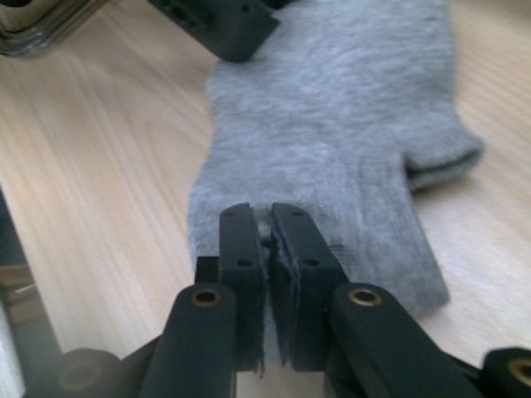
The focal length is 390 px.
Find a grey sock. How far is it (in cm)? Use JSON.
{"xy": [342, 135], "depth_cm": 9.7}
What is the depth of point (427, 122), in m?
0.091
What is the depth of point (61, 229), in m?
0.149
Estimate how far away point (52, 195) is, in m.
0.157
